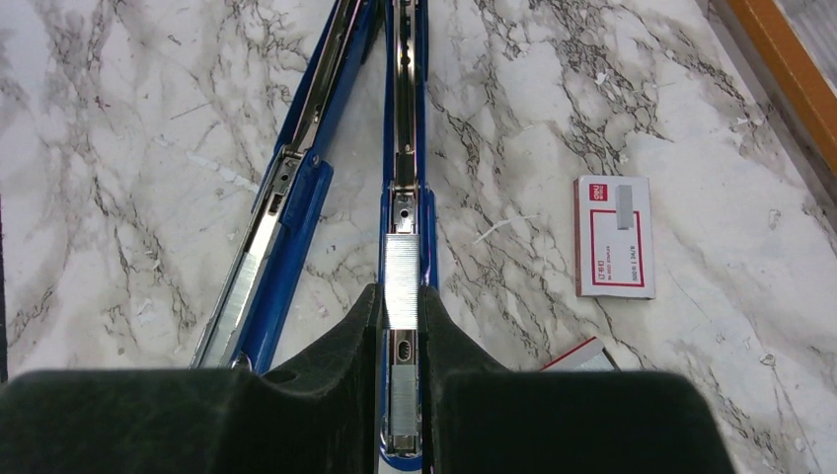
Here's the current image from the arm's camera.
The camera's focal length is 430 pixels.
From the image, the width of the box at x=614, y=247 is estimated at 1.6 inches.
Looking through the camera, the box at x=614, y=247 is about 9.2 inches away.
In real life, the box at x=614, y=247 is about 2.6 inches long.
